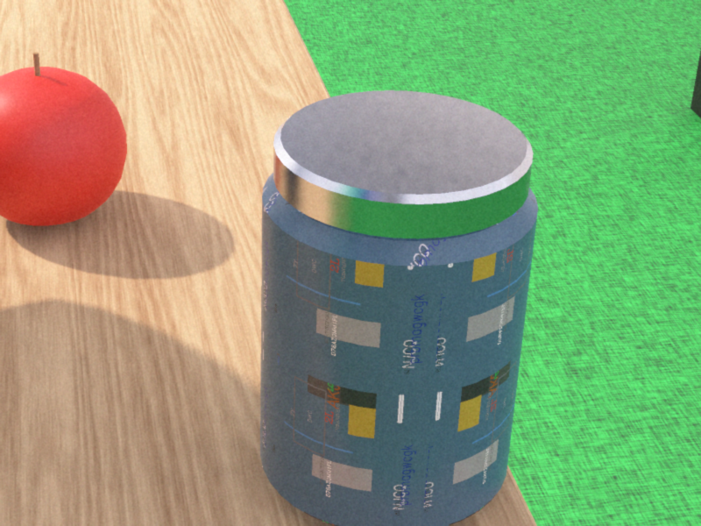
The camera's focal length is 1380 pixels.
How much more distant than the jar @ (392, 306) is the spot at (624, 124)?
2.35 m.
How much more distant than the spot at (404, 466) is the spot at (33, 96)?
0.16 m.
How much more distant than the spot at (626, 304) is the spot at (697, 175)?
0.41 m.
I want to know how far the spot at (624, 124) is from the jar @ (392, 306).
2.43 m.
Distance from the spot at (404, 466) to the spot at (697, 175)?
2.24 m.
